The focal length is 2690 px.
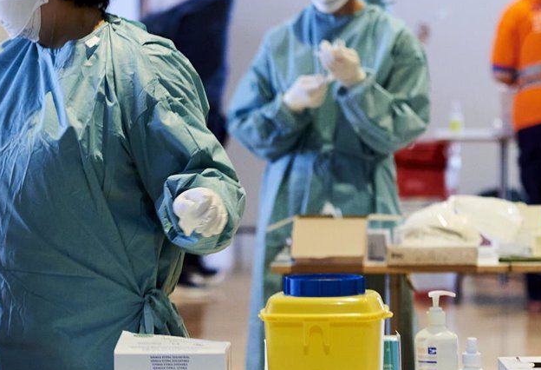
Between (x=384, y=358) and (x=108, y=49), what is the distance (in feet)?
3.29

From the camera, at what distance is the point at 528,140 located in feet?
39.8

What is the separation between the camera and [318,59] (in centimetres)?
769

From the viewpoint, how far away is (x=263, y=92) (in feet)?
26.0

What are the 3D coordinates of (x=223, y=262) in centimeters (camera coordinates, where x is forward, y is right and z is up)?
(1787, -31, -52)

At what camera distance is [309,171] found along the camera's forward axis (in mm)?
7649

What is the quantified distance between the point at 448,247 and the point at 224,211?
7.19 feet

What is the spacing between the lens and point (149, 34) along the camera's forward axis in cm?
527

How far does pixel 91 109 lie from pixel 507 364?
3.10 feet

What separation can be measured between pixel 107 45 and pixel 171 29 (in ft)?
34.4

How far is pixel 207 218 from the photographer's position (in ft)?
14.9

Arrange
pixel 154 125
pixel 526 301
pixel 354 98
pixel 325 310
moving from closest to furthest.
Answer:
1. pixel 325 310
2. pixel 154 125
3. pixel 354 98
4. pixel 526 301

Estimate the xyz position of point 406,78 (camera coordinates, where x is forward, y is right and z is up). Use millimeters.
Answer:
(7711, 389, 305)

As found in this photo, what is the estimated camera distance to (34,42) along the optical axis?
16.8 feet

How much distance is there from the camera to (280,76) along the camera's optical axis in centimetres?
783

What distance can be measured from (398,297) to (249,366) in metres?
0.82

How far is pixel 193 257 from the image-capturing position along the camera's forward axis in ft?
53.1

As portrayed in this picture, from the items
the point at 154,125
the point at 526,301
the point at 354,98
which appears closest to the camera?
the point at 154,125

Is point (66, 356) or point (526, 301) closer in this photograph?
point (66, 356)

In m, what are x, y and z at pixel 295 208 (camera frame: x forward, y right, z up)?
(7.66, 0.07, -0.07)

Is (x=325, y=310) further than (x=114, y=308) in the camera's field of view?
No

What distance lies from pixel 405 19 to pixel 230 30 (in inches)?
48.9
